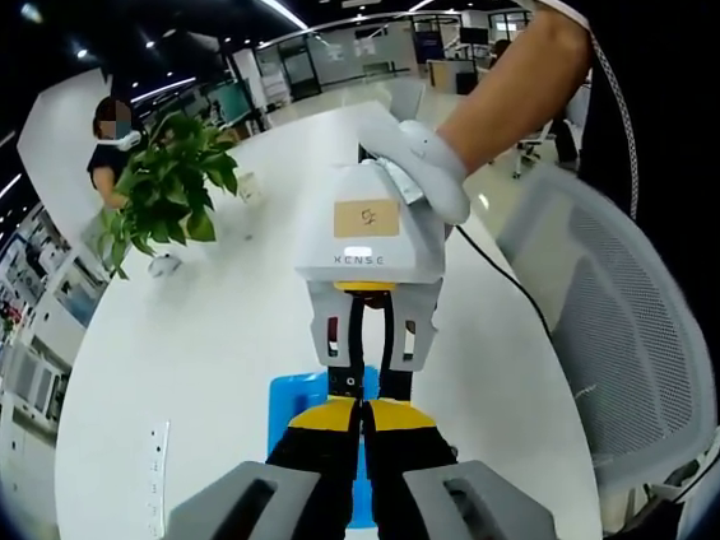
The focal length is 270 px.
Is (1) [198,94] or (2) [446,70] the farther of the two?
(1) [198,94]

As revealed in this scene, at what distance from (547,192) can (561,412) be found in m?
0.297

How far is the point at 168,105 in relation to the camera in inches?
155.25

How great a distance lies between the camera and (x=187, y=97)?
405.2 cm

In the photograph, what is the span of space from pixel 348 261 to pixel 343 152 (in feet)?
2.742

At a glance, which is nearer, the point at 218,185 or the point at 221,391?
the point at 221,391

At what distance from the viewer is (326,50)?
180.97 inches

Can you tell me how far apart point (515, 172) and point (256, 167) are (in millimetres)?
1965

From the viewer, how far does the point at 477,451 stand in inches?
8.56

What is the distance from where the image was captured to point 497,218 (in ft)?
5.209

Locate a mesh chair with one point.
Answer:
(611,330)

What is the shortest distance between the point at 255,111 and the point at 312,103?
3.930 meters

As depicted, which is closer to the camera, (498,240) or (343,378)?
(343,378)

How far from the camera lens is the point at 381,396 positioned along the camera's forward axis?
0.547 ft

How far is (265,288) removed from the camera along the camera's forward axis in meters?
0.459

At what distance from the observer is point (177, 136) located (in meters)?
0.419

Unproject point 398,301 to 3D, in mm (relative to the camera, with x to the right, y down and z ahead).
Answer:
(24, 19, 165)

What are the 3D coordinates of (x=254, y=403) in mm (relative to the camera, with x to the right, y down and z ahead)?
(-142, 178, 310)
